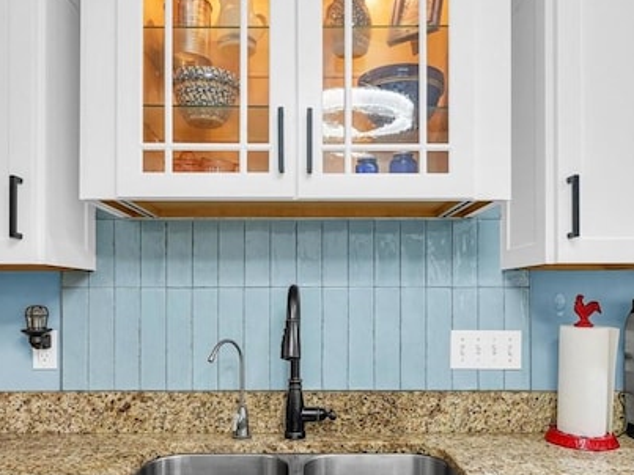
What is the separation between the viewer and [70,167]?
1.55 metres

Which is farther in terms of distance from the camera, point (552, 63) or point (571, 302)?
point (571, 302)

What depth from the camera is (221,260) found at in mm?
1733

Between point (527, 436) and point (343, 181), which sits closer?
point (343, 181)

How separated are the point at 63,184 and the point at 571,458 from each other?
144cm

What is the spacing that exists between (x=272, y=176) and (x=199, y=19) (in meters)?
0.42

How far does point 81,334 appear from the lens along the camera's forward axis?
5.56ft

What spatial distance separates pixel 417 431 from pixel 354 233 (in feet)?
1.98

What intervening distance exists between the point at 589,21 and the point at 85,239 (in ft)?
4.63

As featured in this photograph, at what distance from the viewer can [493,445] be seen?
1552mm

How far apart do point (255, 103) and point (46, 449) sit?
3.38 feet

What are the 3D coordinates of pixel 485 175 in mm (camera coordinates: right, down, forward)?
(395, -144, 1429)

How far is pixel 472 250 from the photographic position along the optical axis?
5.80 ft

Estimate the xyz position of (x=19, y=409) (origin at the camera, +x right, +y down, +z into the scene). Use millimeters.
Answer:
(-862, 499, 1655)

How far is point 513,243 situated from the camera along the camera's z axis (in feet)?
5.50

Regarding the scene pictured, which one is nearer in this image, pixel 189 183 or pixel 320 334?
pixel 189 183

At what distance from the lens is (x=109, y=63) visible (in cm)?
140

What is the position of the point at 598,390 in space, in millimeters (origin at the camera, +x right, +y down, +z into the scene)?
(716, 392, 1518)

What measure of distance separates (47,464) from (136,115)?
0.85 meters

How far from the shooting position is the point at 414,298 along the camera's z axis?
175 centimetres

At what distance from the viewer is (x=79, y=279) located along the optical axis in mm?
1711
